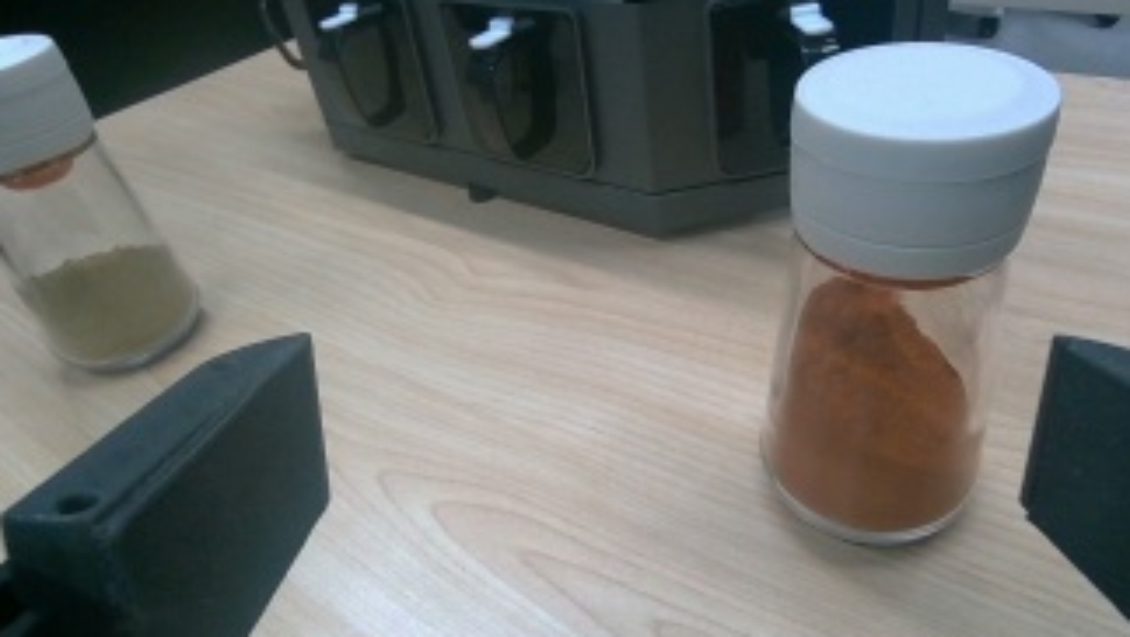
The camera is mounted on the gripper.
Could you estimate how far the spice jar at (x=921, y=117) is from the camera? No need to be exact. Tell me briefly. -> The spice jar at (x=921, y=117) sits about 6 inches away.
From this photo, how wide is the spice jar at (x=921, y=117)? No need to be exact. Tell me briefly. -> Probably around 2 inches.
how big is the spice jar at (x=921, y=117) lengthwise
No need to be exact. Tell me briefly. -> It measures roughly 5 inches.
